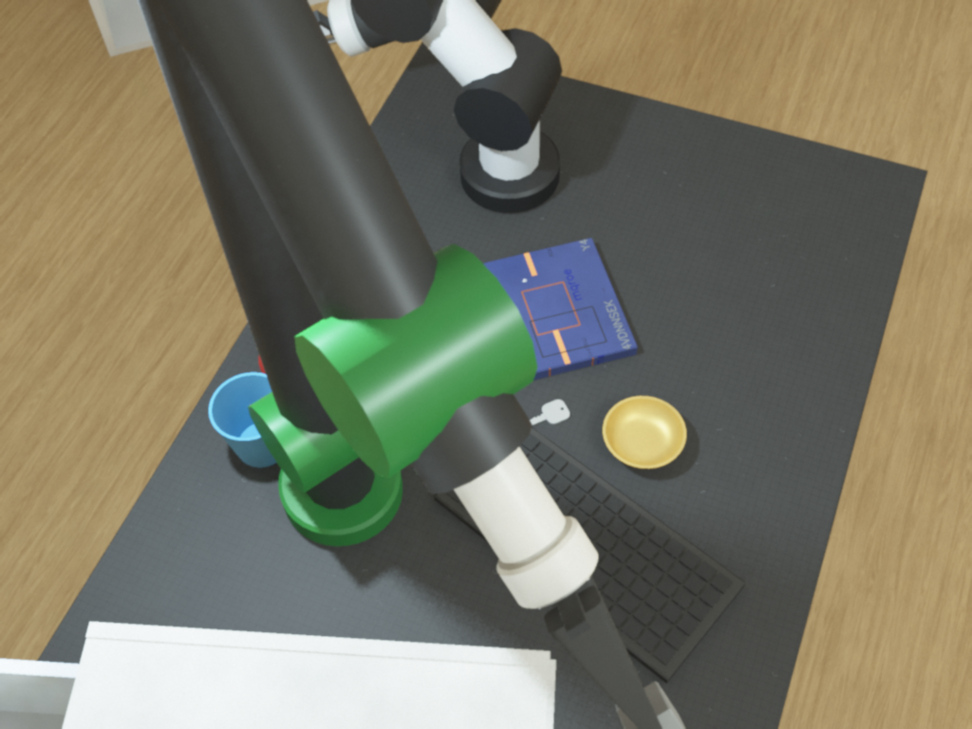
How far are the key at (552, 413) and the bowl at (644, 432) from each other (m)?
0.10 m
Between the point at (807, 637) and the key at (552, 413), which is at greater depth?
The point at (807, 637)
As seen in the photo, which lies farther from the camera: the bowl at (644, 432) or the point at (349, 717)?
The bowl at (644, 432)
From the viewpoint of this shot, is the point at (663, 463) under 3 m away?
Yep
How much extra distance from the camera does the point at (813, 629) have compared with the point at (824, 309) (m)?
0.58 m
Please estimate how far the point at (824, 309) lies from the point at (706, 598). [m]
0.40 m
